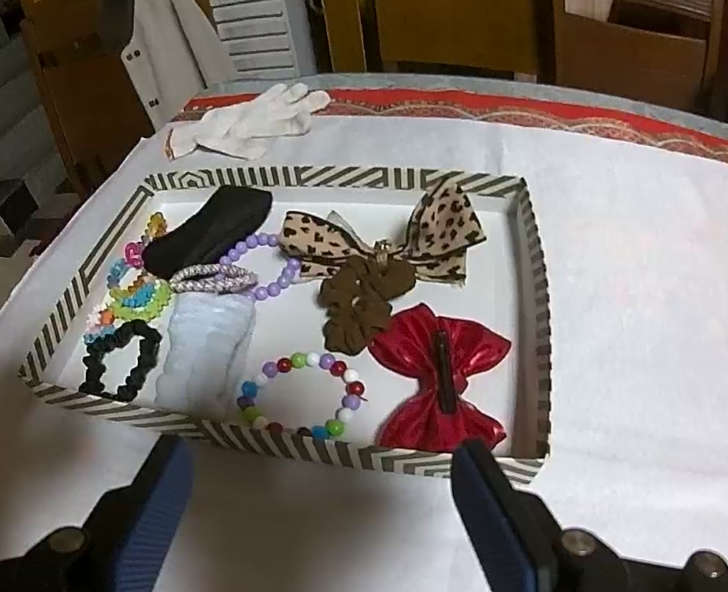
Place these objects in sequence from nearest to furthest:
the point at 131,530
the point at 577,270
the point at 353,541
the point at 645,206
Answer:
the point at 131,530, the point at 353,541, the point at 577,270, the point at 645,206

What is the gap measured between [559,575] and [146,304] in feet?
1.09

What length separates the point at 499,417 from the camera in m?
0.26

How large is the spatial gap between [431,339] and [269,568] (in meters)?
0.16

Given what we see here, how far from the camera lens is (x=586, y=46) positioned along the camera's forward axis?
75.3cm

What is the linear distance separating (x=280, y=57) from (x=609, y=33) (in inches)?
29.47

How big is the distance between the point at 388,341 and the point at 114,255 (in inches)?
9.48

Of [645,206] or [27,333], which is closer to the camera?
[27,333]

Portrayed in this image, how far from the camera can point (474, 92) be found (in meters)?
0.54

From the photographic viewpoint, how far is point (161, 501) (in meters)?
0.09

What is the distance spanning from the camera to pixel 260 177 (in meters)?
0.39

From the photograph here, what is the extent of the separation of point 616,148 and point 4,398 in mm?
615

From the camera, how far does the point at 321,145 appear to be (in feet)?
1.55

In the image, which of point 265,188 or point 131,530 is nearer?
point 131,530

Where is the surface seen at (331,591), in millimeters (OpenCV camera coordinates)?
(-13, 145, 205)

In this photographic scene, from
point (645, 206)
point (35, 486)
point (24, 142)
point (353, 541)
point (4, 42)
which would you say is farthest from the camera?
point (4, 42)

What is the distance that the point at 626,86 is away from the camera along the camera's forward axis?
78.8 cm

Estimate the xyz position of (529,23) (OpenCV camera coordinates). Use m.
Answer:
(0.340, -0.541, 0.810)

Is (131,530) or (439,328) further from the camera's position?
(439,328)

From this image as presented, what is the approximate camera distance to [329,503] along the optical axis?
23.7 centimetres

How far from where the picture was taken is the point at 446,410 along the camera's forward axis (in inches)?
9.72

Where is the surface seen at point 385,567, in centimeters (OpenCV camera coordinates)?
(1.3, 13.3, 21.2)

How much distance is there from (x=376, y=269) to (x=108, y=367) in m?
0.20
